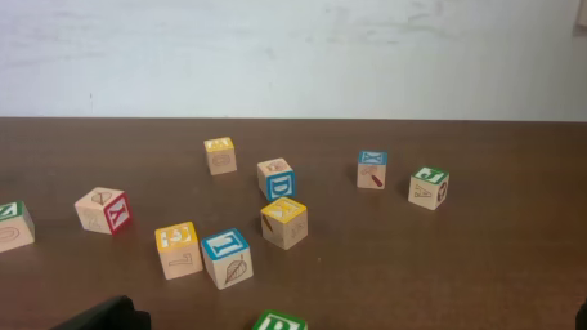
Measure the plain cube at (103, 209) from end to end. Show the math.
Real size ~ 4.5 cm
Edge pixels: (95, 188), (113, 232)
Apparent size = sqrt((113 - 95)**2 + (232 - 188)**2) = 48 px
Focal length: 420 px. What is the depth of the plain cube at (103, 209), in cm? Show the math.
Distance from the camera = focal length * real size / apparent size = 420 * 4.5 / 48 = 39.4 cm
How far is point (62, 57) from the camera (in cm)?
57.7
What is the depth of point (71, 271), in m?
0.344
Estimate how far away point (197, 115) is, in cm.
62.5
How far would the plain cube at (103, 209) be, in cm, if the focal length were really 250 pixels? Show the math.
Distance from the camera = focal length * real size / apparent size = 250 * 4.5 / 48 = 23.4 cm
